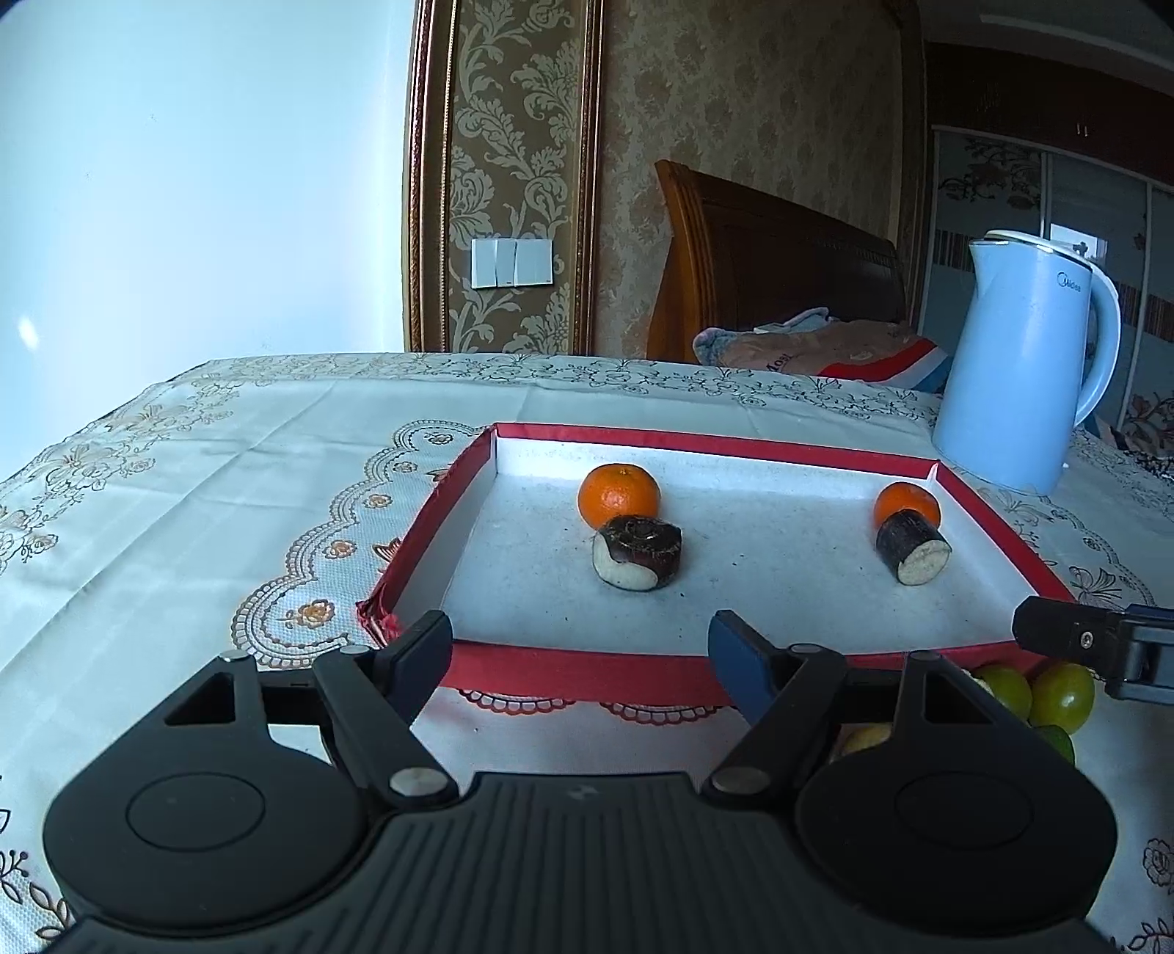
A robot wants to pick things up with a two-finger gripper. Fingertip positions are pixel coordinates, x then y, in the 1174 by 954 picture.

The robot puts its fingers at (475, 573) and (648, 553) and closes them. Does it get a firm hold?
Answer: No

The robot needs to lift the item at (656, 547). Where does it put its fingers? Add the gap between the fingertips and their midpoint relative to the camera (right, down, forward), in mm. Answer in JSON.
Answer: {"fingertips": [[570, 558], [699, 574]], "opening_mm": 62, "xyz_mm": [26, 37, 259]}

